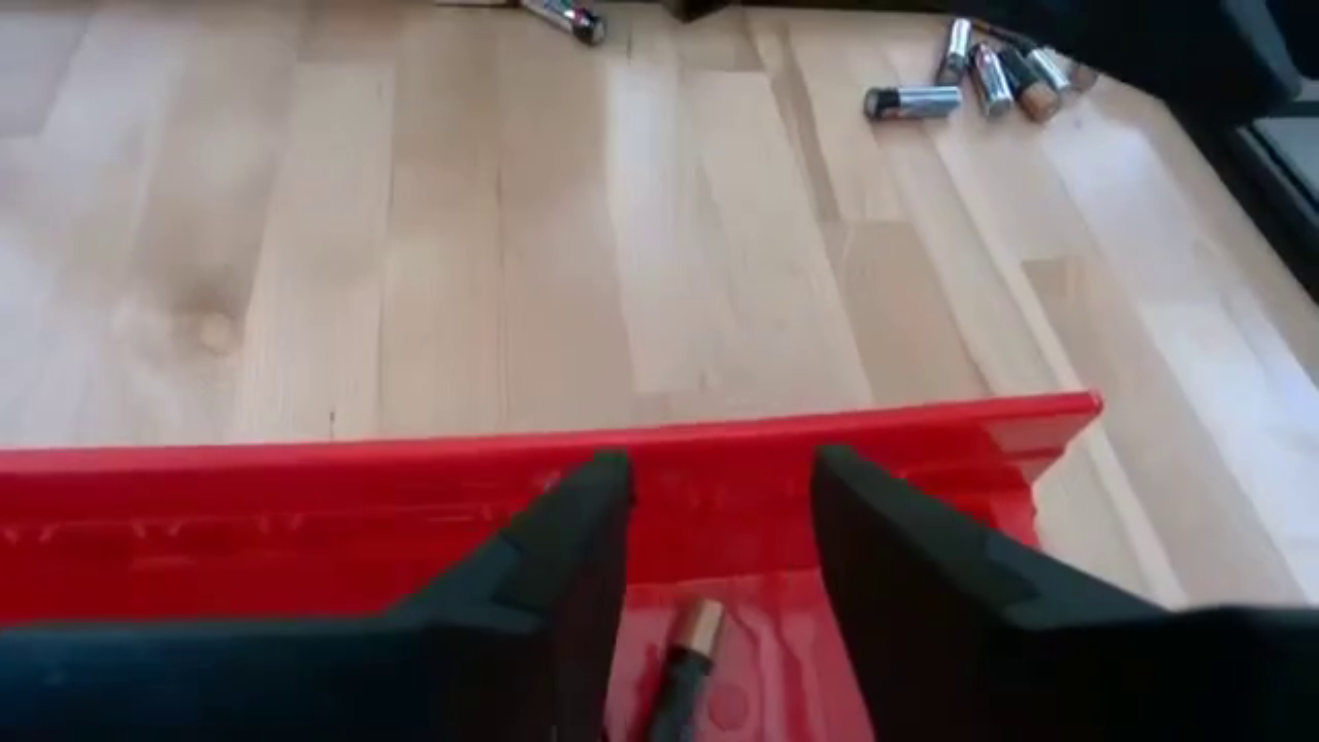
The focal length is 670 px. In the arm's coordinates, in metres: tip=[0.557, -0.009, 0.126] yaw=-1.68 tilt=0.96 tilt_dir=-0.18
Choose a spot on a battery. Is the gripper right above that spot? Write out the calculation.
Battery: at (687, 654)
Spot straight below the gripper: (653, 637)
Error right in the image ≈ 0.010 m
Error up in the image ≈ -0.005 m
Image right, in the arm's axes = (cos(yaw), sin(yaw)) = (cos(-1.68), sin(-1.68)) = (-0.109, -0.994)
Image up, in the arm's axes = (-sin(yaw), cos(yaw)) = (0.994, -0.109)
Move = error right × image right + error up × image up = 0.010 × (-0.109, -0.994) + (-0.005) × (0.994, -0.109) = (-0.006, -0.009) m
Target = tip + move = (0.557, -0.009) + (-0.006, -0.009) = (0.551, -0.018) m
Length of the move = √((-0.006)² + (-0.009)²) = 0.011 m
Lined up (within 0.02 m)? 0.011 < 0.02, so yes
